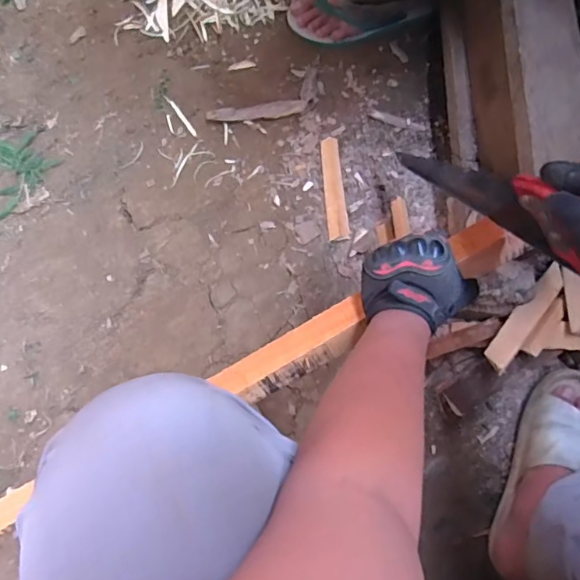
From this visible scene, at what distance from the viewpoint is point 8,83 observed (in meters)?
0.925

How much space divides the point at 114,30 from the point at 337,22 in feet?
1.299

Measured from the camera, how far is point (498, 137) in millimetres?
747

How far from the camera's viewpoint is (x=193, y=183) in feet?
2.896

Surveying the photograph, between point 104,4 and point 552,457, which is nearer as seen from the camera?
point 552,457

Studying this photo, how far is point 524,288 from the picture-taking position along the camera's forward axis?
2.380 ft

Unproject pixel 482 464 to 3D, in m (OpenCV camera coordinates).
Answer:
(0.276, 0.250, 0.747)

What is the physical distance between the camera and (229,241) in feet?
2.795

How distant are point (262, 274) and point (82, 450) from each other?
0.562m

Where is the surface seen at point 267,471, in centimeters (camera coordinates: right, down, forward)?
(-1.3, 10.4, 30.3)

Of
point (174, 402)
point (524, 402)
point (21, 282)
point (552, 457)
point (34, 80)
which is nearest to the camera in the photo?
point (174, 402)

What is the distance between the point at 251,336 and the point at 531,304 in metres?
0.414

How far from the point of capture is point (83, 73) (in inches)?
36.36

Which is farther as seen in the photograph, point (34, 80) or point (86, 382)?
point (34, 80)

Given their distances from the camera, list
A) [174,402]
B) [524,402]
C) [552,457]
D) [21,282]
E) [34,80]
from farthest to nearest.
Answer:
[34,80]
[21,282]
[524,402]
[552,457]
[174,402]

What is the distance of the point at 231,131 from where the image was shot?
894 mm

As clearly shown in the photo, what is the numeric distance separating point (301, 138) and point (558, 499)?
0.647 metres

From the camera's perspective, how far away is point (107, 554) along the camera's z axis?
0.251 m

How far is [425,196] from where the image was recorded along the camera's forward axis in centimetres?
85.4

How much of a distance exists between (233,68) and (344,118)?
8.85 inches

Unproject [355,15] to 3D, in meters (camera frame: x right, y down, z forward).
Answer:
(0.112, -0.474, 0.874)

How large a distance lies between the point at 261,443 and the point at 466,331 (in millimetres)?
526

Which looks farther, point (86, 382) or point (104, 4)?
point (104, 4)
